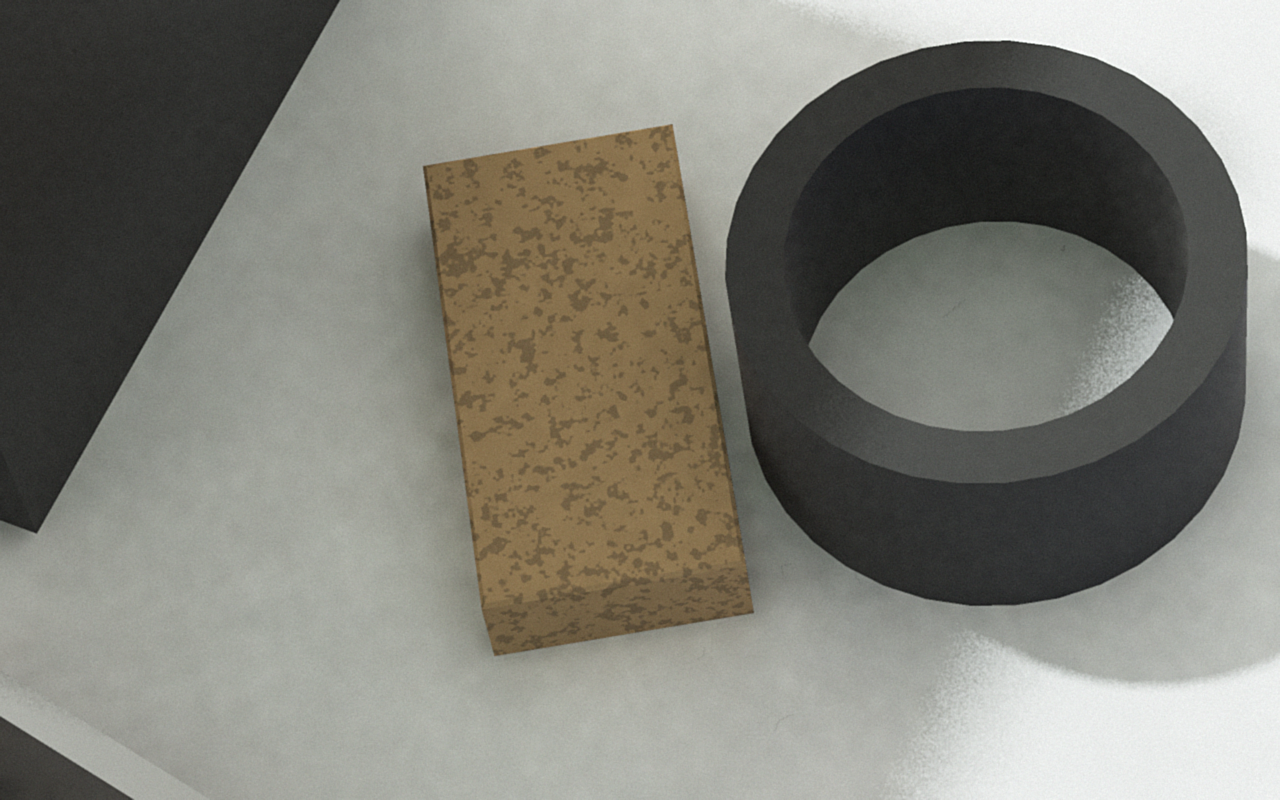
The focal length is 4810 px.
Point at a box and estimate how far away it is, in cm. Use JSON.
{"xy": [584, 392], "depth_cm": 92.7}
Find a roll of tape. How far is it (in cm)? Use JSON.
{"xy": [971, 167], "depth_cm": 94.4}
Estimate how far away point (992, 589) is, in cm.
91.2
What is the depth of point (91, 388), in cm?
94.9
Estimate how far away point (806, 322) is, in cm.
94.5
